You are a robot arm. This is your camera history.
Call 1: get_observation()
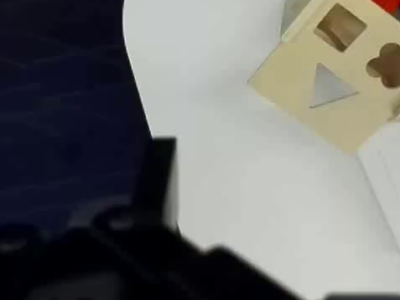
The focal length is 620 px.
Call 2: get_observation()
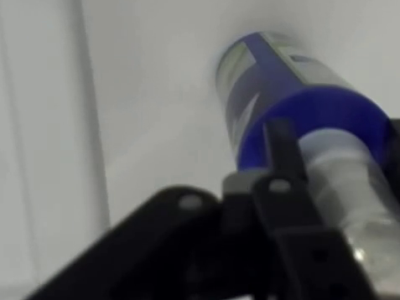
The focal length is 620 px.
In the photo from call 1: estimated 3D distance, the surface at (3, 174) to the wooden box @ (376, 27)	150.2 centimetres
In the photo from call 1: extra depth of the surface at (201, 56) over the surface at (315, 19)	16.6 centimetres
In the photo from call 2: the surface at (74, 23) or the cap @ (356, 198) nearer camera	the cap @ (356, 198)
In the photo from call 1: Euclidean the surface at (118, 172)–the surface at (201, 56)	109.2 centimetres
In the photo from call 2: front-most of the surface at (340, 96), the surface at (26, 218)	the surface at (340, 96)
